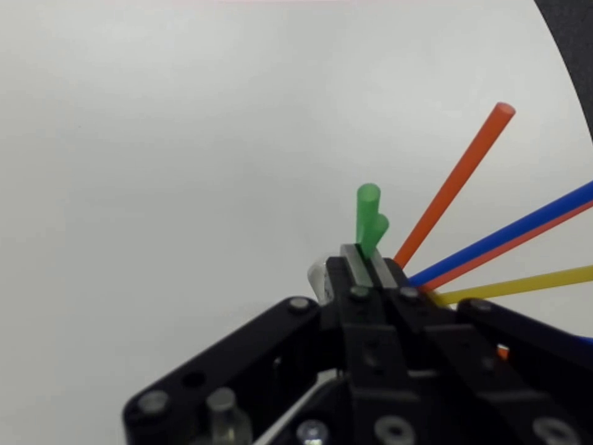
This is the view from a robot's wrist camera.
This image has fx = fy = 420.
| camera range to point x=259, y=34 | 40.0 cm. |
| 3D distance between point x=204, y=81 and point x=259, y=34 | 7.5 cm. |
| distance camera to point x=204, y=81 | 37.5 cm. |
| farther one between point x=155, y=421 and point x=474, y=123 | Point x=474, y=123. |
